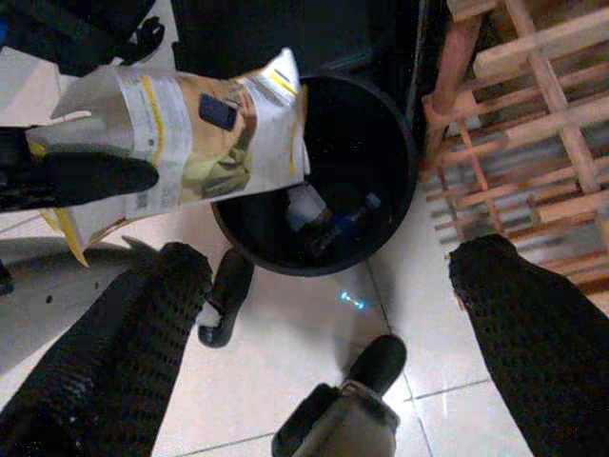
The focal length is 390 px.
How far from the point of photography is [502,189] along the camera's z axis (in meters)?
0.372

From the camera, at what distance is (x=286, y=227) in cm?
66.9

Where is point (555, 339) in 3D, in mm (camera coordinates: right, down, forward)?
(43, 20, 65)

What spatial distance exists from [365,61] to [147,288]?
46.2cm

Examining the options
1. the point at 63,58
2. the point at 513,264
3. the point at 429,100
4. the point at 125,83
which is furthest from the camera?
the point at 63,58

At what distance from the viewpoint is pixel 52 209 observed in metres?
0.208

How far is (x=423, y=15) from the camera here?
1.012ft

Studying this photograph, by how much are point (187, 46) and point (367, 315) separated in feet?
1.641

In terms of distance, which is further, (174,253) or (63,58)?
(63,58)

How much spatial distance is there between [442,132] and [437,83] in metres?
0.097

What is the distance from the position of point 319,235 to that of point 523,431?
1.897 ft

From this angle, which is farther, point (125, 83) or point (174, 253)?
point (125, 83)

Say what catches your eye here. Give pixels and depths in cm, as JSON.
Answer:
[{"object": "carton", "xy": [190, 144], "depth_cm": 23.9}]

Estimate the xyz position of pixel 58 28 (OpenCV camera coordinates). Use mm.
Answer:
(-453, -359, 699)

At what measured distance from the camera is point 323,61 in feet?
1.581

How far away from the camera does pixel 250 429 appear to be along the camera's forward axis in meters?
0.658

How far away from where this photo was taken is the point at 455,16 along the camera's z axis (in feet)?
0.827

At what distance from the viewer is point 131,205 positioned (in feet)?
0.768
